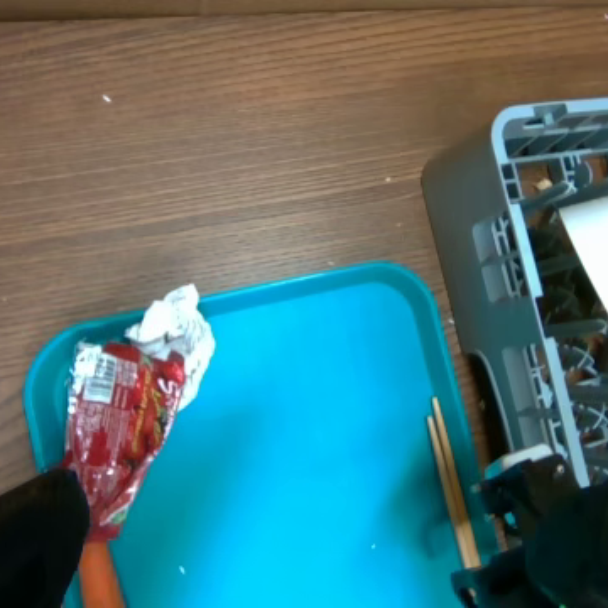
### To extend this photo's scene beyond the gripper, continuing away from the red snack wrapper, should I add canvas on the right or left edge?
Right

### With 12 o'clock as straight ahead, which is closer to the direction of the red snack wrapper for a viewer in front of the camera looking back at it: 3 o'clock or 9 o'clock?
3 o'clock

